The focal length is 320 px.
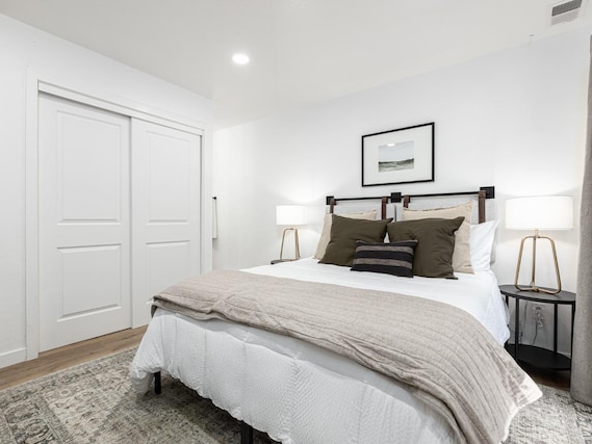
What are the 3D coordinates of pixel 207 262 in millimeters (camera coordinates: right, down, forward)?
(-1006, 460, 3561)

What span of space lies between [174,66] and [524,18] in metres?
2.70

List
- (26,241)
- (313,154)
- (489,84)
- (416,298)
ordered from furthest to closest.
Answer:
(313,154) → (489,84) → (26,241) → (416,298)

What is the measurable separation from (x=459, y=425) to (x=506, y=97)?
103 inches

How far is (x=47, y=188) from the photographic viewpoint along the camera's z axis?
235cm

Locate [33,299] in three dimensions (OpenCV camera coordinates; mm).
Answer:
(-1911, 569, 2233)

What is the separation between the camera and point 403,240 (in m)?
2.39

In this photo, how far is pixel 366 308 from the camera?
1307 millimetres

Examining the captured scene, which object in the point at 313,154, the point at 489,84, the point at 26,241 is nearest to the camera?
the point at 26,241

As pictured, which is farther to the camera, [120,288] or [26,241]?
[120,288]

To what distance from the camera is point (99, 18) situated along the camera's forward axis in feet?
7.03

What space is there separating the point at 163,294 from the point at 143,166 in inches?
66.9

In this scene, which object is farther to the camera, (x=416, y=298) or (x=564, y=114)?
(x=564, y=114)

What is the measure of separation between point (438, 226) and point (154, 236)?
2520mm

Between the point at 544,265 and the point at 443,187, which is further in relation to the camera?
the point at 443,187

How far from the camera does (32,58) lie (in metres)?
2.23

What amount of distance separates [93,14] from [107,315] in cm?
235

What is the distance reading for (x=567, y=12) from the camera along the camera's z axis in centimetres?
215

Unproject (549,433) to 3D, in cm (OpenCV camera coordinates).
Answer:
(121, 101, 158)

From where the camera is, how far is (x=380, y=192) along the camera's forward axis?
3.25m

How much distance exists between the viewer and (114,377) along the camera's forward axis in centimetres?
198

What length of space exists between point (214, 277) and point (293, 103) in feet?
8.51

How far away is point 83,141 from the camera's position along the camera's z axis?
8.45 feet
